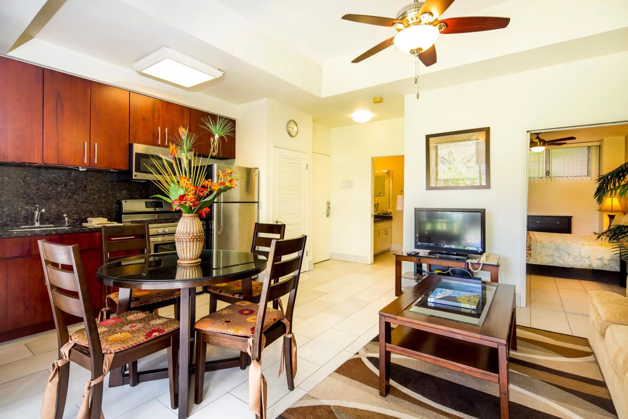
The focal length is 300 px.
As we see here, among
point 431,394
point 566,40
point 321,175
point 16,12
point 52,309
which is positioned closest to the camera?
point 52,309

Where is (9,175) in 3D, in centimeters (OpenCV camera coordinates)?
(-288, -32, 285)

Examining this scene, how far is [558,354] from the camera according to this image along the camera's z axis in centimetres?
234

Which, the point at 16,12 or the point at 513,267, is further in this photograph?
the point at 513,267

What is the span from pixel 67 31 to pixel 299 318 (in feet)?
11.1

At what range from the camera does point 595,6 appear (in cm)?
264

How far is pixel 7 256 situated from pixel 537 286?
597 centimetres

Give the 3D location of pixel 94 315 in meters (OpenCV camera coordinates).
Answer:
(-0.99, 0.48, 1.36)

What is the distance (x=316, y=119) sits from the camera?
5.44m

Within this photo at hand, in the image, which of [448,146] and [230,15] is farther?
[448,146]

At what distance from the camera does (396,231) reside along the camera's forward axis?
24.9 ft

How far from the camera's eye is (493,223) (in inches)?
144

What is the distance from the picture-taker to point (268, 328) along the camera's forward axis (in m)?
1.77

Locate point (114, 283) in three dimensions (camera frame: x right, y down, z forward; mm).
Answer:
(-1044, 389, 1575)

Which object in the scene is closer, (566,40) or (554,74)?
(566,40)

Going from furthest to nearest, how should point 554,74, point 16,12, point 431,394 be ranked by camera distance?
point 554,74 > point 16,12 > point 431,394

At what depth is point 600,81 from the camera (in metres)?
3.11

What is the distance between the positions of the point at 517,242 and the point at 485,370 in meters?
2.49

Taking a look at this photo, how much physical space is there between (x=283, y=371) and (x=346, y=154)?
4.43 meters

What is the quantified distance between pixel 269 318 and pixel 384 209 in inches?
245

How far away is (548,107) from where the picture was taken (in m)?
3.34

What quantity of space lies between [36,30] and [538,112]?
4998 mm

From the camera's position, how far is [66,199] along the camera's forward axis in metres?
3.20
